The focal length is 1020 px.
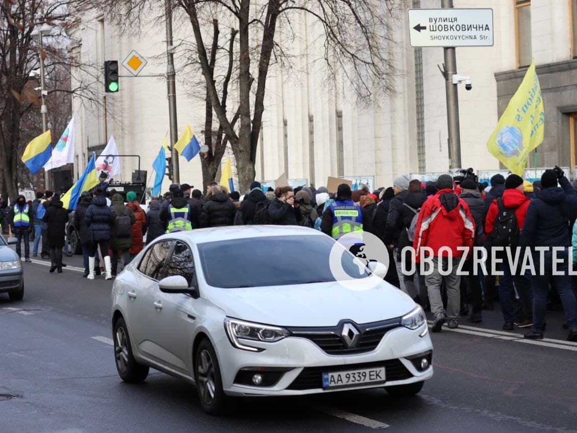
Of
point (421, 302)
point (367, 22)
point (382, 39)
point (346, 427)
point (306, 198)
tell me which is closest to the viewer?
point (346, 427)

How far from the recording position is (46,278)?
924 inches

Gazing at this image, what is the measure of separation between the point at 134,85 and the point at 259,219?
5853cm

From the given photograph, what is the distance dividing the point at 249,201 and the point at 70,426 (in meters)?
10.4

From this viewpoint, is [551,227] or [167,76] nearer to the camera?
[551,227]

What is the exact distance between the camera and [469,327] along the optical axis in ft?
42.5

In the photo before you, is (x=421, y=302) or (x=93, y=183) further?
(x=93, y=183)

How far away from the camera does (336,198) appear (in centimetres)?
1500

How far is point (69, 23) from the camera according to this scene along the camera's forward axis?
30.8ft

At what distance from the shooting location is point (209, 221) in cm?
1917

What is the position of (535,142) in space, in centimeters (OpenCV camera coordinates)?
(428, -129, 1776)

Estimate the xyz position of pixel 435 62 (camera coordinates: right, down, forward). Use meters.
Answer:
(5.02, -5.26, 35.01)

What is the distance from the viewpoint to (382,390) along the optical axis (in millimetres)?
8776

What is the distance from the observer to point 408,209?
14.3 metres

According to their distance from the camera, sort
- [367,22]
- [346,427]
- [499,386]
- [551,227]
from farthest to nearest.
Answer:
[367,22]
[551,227]
[499,386]
[346,427]

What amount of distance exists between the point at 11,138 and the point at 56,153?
12934 millimetres

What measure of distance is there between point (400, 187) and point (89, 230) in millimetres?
8904

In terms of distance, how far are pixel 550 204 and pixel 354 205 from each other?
3.99m

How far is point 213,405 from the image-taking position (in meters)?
7.77

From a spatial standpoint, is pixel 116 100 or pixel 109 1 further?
pixel 116 100

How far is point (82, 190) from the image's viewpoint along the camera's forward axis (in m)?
29.9

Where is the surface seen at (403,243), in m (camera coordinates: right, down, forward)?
(1.61, 0.39, 14.38)

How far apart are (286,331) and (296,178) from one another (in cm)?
4441
